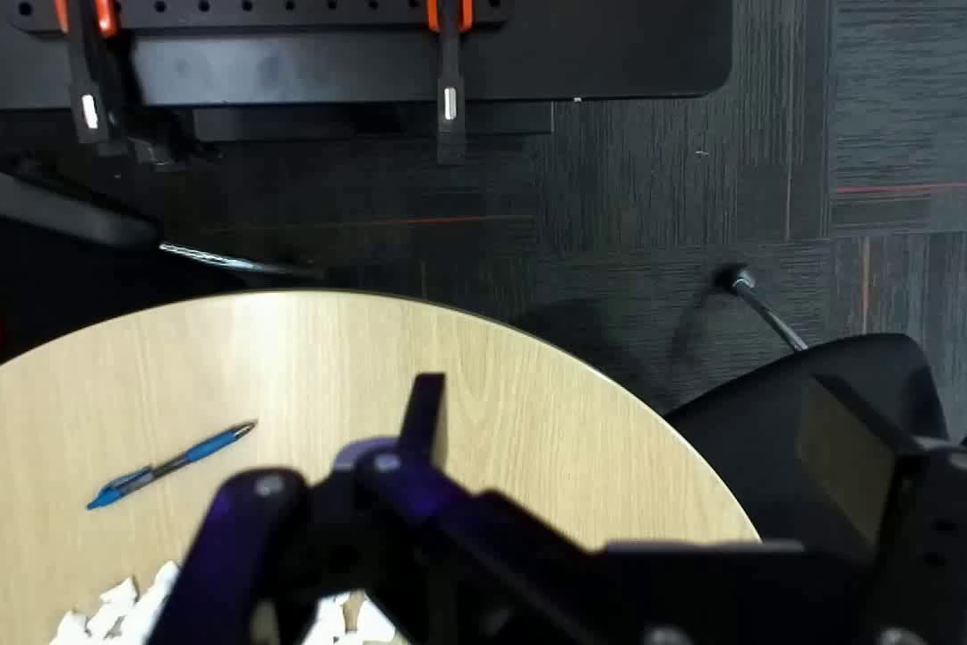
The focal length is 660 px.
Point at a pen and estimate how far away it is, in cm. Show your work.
Position in the image: (124, 485)
Opposite edges: (89, 502), (255, 421)
Apparent span = √((255 - 89)² + (502 - 421)²) = 185 px
Physical span ≈ 14.9 cm
Depth = focal length · physical span / apparent span = 660 · 14.9 / 185 = 53.2 cm
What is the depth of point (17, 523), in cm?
52.9
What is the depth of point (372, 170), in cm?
135.4
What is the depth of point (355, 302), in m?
0.54
